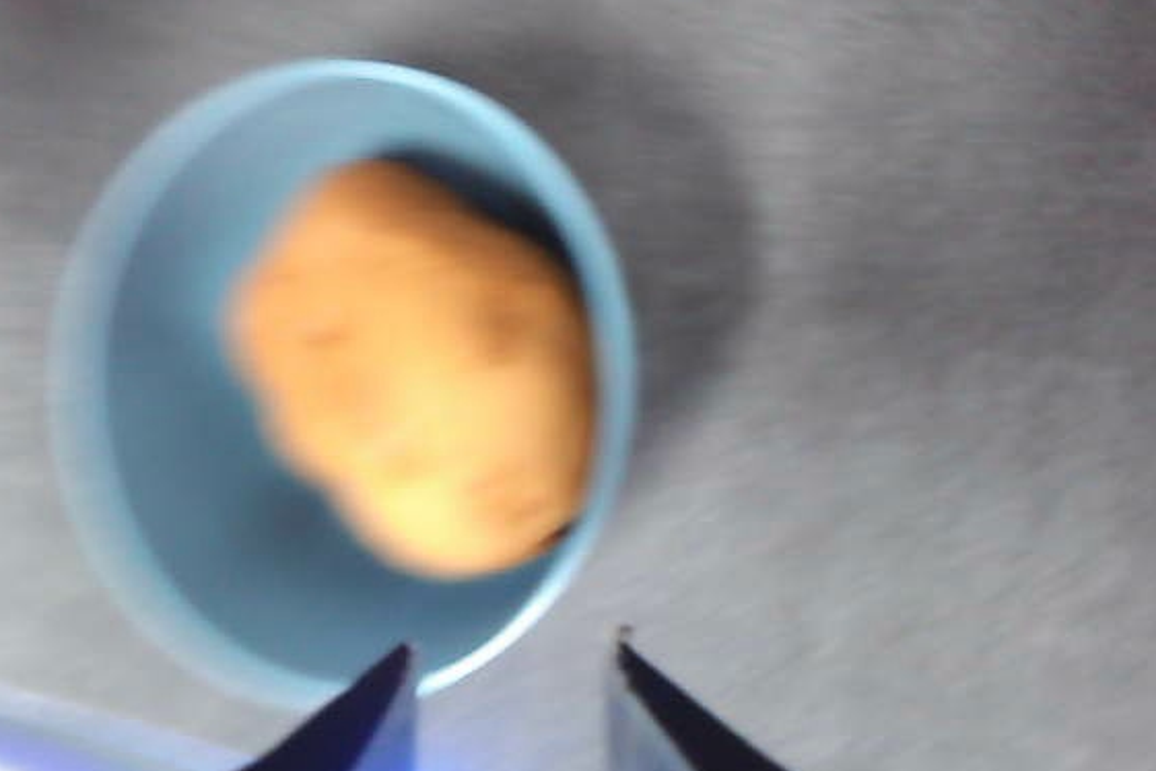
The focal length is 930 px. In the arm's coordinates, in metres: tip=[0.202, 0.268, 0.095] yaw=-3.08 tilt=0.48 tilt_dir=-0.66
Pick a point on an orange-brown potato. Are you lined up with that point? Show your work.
Orange-brown potato: pixel (419, 396)
Where the gripper would land: (520, 664)
Gap right in the image ≈ -0.035 m
Gap up in the image ≈ 0.040 m
Image right, in the arm's axes = (cos(yaw), sin(yaw)) = (cos(-3.08), sin(-3.08)) = (-0.998, -0.062)
Image up, in the arm's axes = (-sin(yaw), cos(yaw)) = (0.062, -0.998)
Move = gap right * image right + gap up * image up = -0.035 * (-0.998, -0.062) + 0.040 * (0.062, -0.998) = (0.037, -0.038) m
New position = tip + move = (0.202, 0.268) + (0.037, -0.038) = (0.239, 0.230) m
Length of the move = sqrt(0.037^2 + (-0.038)^2) = 0.053 m
Lined up (within 0.02 m)? 0.053 >= 0.02, so no
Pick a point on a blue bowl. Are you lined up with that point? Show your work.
Blue bowl: pixel (157, 450)
Where the gripper would land: (520, 664)
Gap right in the image ≈ -0.108 m
Gap up in the image ≈ 0.028 m
Image right, in the arm's axes = (cos(yaw), sin(yaw)) = (cos(-3.08), sin(-3.08)) = (-0.998, -0.062)
Image up, in the arm's axes = (-sin(yaw), cos(yaw)) = (0.062, -0.998)
Move = gap right * image right + gap up * image up = -0.108 * (-0.998, -0.062) + 0.028 * (0.062, -0.998) = (0.110, -0.021) m
New position = tip + move = (0.202, 0.268) + (0.110, -0.021) = (0.312, 0.247) m
Length of the move = sqrt(0.110^2 + (-0.021)^2) = 0.112 m
Lined up (within 0.02 m)? 0.112 >= 0.02, so no
